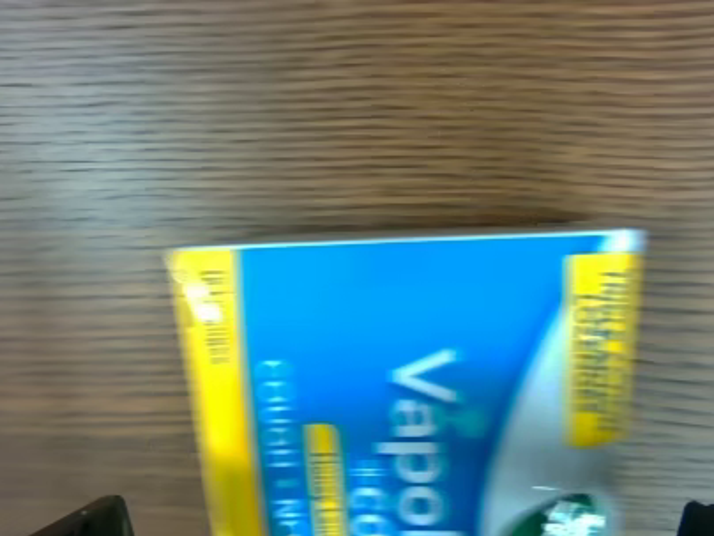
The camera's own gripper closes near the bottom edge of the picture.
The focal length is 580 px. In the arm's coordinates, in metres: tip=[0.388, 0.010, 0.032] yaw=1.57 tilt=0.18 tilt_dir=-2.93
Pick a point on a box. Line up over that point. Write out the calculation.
Box: at (410, 363)
Where the gripper would land: (424, 495)
Offset right in the image ~ -0.003 m
Offset up in the image ~ 0.025 m
Image right, in the arm's axes = (cos(yaw), sin(yaw)) = (cos(1.57), sin(1.57)) = (0.001, 1.000)
Image up, in the arm's axes = (-sin(yaw), cos(yaw)) = (-1.000, 0.001)
Move = offset right * image right + offset up * image up = -0.003 * (0.001, 1.000) + 0.025 * (-1.000, 0.001) = (-0.025, -0.003) m
Target = tip + move = (0.388, 0.010) + (-0.025, -0.003) = (0.363, 0.007) m
Distance to move = sqrt((-0.025)**2 + (-0.003)**2) = 0.025 m
Lined up before moving (within 0.02 m)? 0.025 >= 0.02, so no
